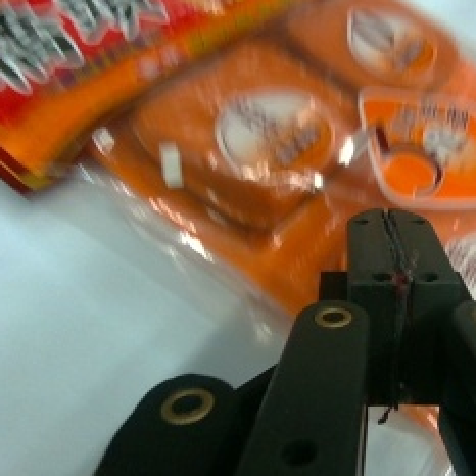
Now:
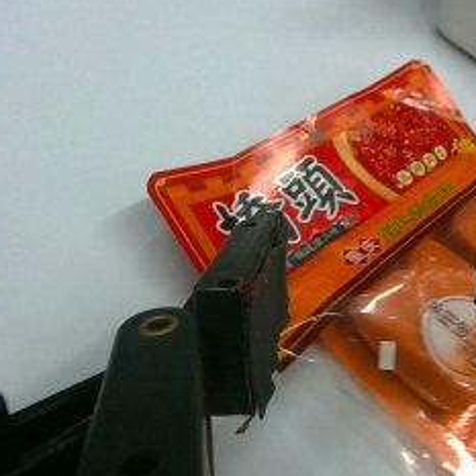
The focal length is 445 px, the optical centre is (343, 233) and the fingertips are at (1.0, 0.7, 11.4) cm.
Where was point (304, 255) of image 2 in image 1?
[87, 79]
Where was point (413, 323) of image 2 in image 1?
[208, 129]
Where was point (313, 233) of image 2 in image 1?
[103, 56]
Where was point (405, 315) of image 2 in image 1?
[199, 121]
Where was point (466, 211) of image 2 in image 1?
[308, 14]
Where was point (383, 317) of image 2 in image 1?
[170, 126]
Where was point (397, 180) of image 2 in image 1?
out of view
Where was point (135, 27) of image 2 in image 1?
out of view
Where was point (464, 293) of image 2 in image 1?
[285, 85]
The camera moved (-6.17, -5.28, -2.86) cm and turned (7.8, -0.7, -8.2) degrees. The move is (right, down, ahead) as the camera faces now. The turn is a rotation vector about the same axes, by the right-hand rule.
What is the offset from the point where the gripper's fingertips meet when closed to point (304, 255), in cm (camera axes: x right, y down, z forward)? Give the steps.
Same point in image 1: (87, 79)
Lens distortion: small
Corrected for the turn = (87, 79) rotated by (-7.8, 0.7, 8.2) degrees = (124, 112)
Disparity in x = 124 - 304 = -180 px
Pixels from centre = 124 - 343 = -219 px
Depth = (focal length × move right - pixels from centre × move ahead) / disparity = (445 × (-6.17) - (-219) × (-2.86)) / (-180) = (-2745.65 - 626.34) / (-180) = -3371.99 / (-180) = 18.7 cm
Right of the camera = (x - centre x) × depth / focal length = (304 - 343) × 18.7 / 445 = -1.6 cm
Down from the camera = (y - centre y) × depth / focal length = (255 - 233) × 18.7 / 445 = 0.9 cm
From the fingertips = (right, down, depth) - fingertips = (-1.6, 0.9, 18.7) - (1.0, 0.7, 11.4) = (-2.6, 0.2, 7.3) cm
Between the fingers? no
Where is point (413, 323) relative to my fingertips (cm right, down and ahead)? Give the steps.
Same point in image 1: (208, 129)
Lens distortion: small
Corrected for the turn = (208, 129) rotated by (-7.8, 0.7, 8.2) degrees = (229, 174)
Disparity in x = 229 - 413 = -184 px
Pixels from centre = 229 - 343 = -114 px
Depth = (focal length × move right - pixels from centre × move ahead) / disparity = (445 × (-6.17) - (-114) × (-2.86)) / (-184) = (-2745.65 - 326.04) / (-184) = -3071.69 / (-184) = 16.7 cm
Right of the camera = (x - centre x) × depth / focal length = (413 - 343) × 16.7 / 445 = 2.6 cm
Down from the camera = (y - centre y) × depth / focal length = (323 - 233) × 16.7 / 445 = 3.4 cm
From the fingertips = (right, down, depth) - fingertips = (2.6, 3.4, 16.7) - (1.0, 0.7, 11.4) = (1.6, 2.7, 5.3) cm
Between the fingers? no
